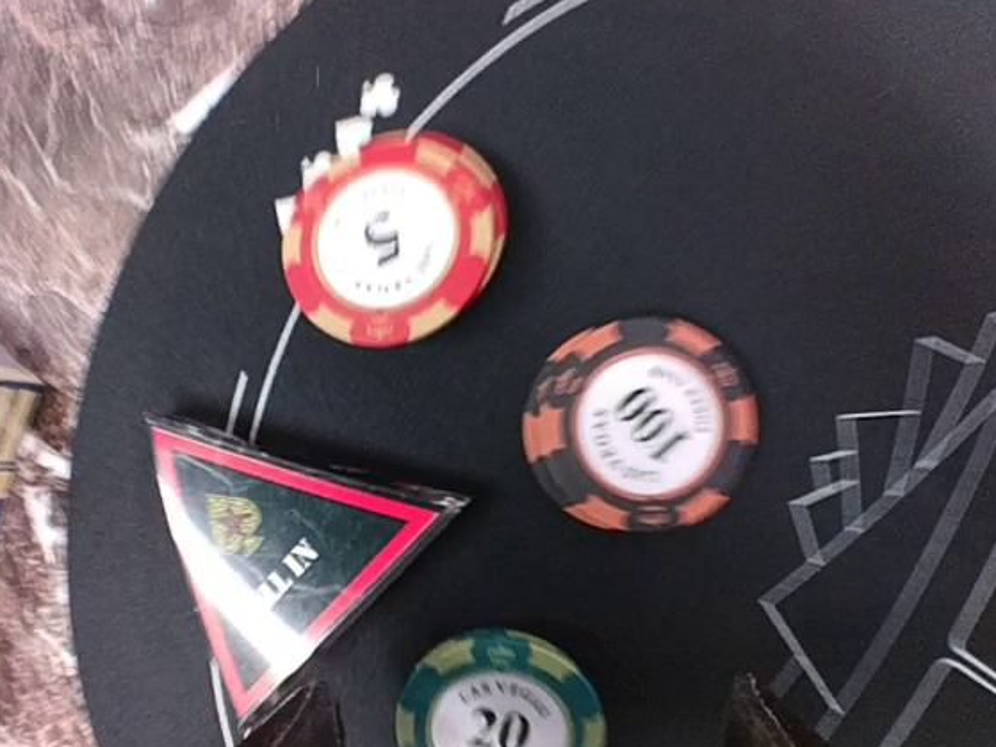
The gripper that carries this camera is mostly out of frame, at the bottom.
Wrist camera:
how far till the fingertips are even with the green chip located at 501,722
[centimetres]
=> 0.7 cm along the approach axis.
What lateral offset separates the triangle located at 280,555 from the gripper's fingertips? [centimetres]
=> Estimate: 4.8 cm to the left.
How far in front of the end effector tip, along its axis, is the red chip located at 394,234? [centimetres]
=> Approx. 4.7 cm.
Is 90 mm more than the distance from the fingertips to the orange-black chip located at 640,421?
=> Yep.
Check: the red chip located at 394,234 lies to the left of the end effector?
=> Yep.
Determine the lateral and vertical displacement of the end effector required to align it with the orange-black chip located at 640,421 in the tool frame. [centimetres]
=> Go 1.9 cm to the right and 3.8 cm up.
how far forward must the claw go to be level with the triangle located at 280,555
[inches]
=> 0.9 in along the approach axis.
